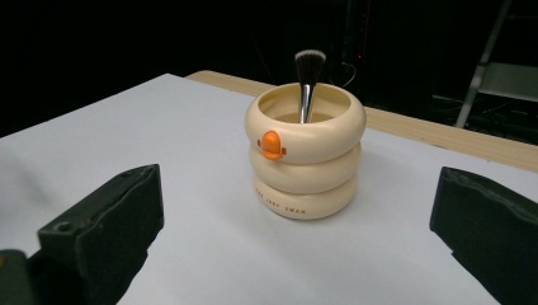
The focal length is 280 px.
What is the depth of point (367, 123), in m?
0.42
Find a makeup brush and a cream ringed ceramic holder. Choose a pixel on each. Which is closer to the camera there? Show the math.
Makeup brush: at (308, 59), depth ≈ 24.6 cm
Cream ringed ceramic holder: at (305, 155), depth ≈ 20.6 cm
Comparison: 20.6 < 24.6
Closer: cream ringed ceramic holder
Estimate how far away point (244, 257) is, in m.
0.23
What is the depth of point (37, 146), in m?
0.41
